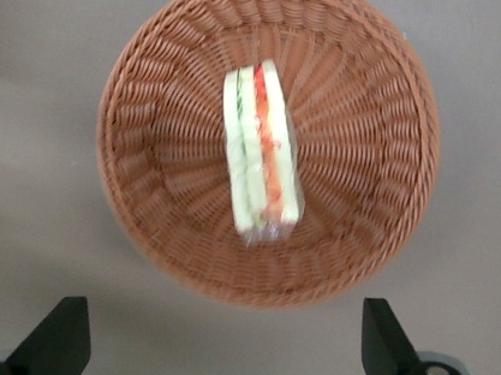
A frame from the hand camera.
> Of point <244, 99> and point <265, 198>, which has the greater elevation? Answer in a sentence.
Point <265, 198> is higher.
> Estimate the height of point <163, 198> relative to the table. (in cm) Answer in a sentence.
It's 1.6 centimetres up.
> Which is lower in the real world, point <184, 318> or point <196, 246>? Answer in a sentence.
Point <184, 318> is lower.
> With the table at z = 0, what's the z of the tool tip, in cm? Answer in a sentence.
The tips are 29.8 centimetres up.
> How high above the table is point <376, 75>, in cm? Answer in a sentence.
Its height is 2.5 centimetres.
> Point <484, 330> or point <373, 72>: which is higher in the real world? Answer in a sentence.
Point <373, 72> is higher.
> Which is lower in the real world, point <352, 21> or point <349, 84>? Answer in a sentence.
Point <349, 84> is lower.
